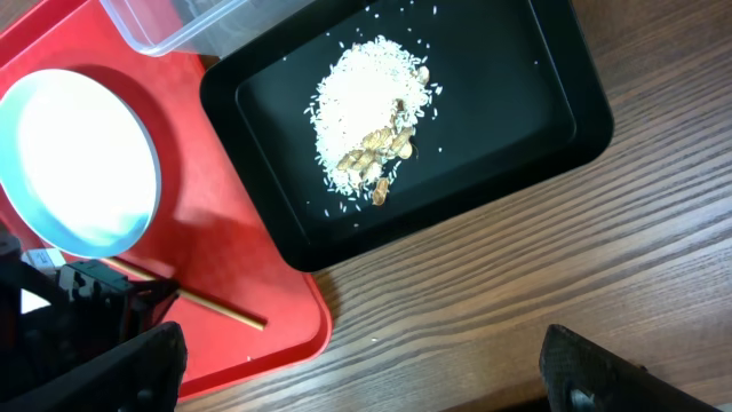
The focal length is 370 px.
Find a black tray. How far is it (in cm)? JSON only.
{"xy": [522, 126], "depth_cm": 29.1}
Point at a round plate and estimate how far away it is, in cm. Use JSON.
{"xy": [80, 166], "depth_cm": 37.5}
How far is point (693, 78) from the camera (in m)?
0.264
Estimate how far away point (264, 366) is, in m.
0.387
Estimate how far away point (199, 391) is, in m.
0.411
